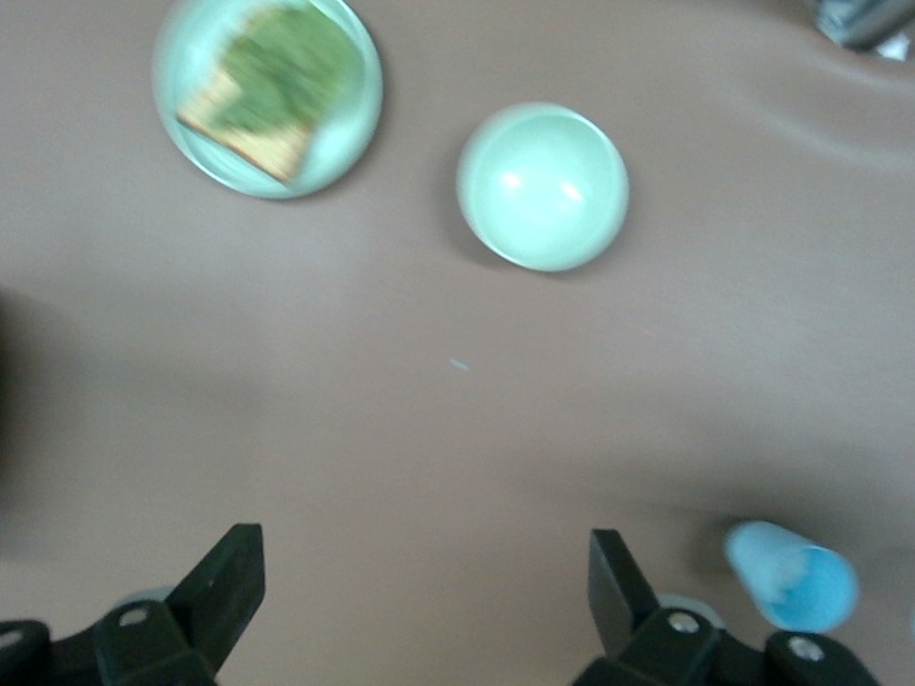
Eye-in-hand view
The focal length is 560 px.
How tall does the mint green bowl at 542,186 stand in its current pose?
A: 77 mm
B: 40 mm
B
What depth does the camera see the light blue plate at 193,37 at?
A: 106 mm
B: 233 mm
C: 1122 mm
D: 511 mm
D
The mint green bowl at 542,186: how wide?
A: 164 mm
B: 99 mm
A
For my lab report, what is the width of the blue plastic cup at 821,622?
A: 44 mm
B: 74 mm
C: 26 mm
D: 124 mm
B
